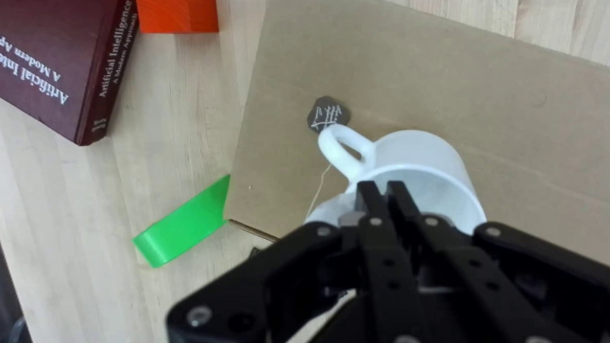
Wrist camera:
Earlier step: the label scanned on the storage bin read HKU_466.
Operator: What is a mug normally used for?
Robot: Holding drinks
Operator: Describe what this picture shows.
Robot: A black robotic gripper is at a white mug over a piece of brown cardboard on a light wooden surface, with a dark red book, an orange block and a green object nearby.
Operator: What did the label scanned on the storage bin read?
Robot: HKU_466
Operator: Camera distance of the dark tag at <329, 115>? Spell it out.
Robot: twenty-eight centimetres
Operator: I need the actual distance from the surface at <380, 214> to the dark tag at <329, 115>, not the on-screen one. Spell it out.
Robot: sixteen centimetres
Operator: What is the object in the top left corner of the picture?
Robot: A dark red book
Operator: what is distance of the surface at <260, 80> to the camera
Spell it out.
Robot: twenty-nine centimetres
